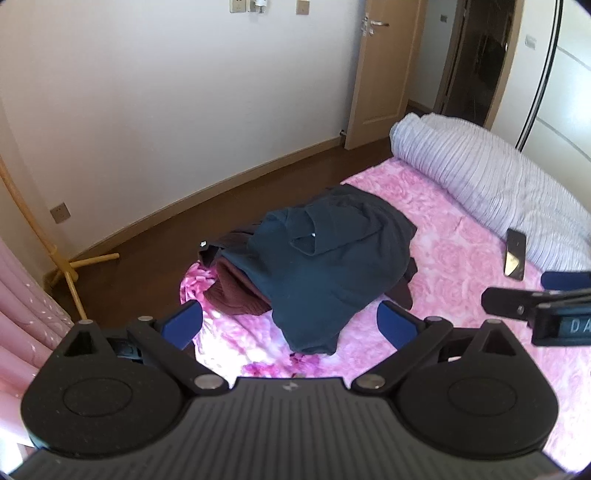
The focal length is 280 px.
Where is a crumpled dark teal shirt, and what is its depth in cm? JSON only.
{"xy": [325, 255], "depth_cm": 48.5}
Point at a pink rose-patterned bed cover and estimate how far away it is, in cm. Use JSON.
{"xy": [462, 259], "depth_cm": 63.8}
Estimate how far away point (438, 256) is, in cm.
63.8
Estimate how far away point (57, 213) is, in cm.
91.2
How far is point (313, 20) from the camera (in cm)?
121.9
